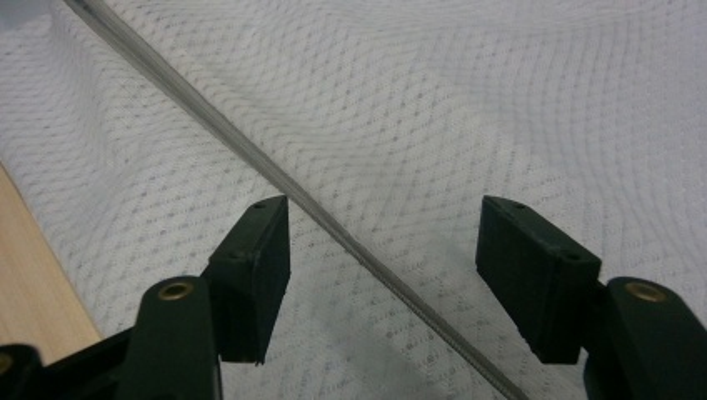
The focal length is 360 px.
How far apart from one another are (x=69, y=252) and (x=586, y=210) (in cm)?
20.0

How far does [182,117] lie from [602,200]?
0.179 metres

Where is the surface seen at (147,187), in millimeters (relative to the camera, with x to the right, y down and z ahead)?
(-83, -5, 147)

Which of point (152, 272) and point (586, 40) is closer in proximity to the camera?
point (152, 272)

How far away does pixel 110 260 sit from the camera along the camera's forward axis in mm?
136

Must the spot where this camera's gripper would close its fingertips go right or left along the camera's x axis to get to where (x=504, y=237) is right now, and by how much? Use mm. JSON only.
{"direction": "right", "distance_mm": 28}

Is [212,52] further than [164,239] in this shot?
Yes

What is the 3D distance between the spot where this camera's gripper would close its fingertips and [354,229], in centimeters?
2.5

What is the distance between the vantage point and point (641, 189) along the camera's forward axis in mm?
141

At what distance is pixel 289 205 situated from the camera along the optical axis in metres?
0.145

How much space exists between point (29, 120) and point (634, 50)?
295mm

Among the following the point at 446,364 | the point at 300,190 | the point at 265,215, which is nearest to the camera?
the point at 265,215

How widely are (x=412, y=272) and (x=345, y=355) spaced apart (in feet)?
0.118

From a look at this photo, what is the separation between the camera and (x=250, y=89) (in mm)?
170

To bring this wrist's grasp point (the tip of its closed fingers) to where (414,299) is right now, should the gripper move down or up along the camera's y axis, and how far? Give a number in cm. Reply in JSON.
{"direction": "down", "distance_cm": 2.8}

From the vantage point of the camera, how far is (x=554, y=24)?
181 millimetres

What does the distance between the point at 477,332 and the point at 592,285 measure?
0.183 feet

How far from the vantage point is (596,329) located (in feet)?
0.220

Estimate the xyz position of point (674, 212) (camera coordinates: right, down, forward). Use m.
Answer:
(0.122, 0.005, 0.136)

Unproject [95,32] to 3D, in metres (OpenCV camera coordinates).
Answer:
(-0.133, -0.087, 0.187)

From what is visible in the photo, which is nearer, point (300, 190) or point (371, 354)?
point (371, 354)

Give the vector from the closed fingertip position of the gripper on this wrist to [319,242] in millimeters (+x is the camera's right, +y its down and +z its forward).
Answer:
(-22, 10, 25)

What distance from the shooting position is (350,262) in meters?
0.134

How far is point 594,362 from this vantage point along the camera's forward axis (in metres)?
0.066

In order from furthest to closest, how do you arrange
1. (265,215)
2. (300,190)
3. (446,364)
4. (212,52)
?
1. (212,52)
2. (300,190)
3. (446,364)
4. (265,215)

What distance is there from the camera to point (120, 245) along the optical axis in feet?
0.452

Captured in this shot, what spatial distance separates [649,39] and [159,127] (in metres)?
0.233
